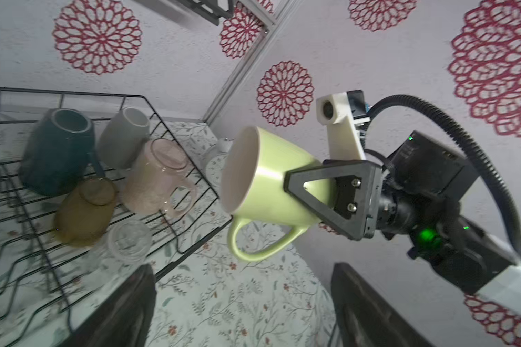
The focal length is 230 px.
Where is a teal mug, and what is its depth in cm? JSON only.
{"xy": [58, 155], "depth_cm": 31.4}
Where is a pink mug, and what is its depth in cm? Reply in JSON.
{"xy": [161, 167], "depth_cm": 36.9}
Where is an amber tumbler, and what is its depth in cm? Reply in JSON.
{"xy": [85, 211], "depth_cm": 30.6}
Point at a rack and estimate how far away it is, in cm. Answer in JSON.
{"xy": [2, 265], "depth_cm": 28.5}
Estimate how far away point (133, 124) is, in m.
0.424
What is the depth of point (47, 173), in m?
0.324
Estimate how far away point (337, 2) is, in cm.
67.9
